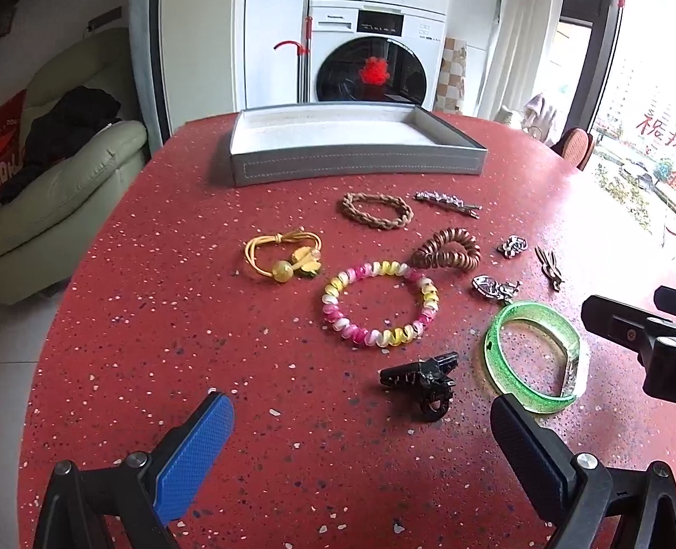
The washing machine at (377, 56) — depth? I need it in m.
1.083 metres
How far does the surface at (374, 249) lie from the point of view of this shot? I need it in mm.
223 millimetres
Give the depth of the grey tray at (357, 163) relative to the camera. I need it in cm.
30.2 centimetres
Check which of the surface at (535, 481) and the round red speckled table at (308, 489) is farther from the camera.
the round red speckled table at (308, 489)
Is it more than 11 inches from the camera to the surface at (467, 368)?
no
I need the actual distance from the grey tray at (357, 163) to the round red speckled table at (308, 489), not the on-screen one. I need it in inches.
11.2 inches
